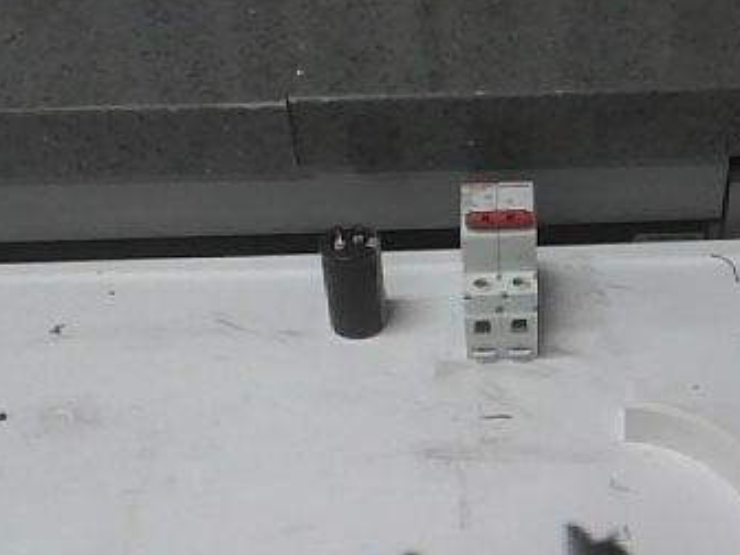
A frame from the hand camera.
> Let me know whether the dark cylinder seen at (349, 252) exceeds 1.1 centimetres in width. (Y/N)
Y
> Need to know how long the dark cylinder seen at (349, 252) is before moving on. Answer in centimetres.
5.6
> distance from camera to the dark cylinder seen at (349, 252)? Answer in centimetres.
51.3
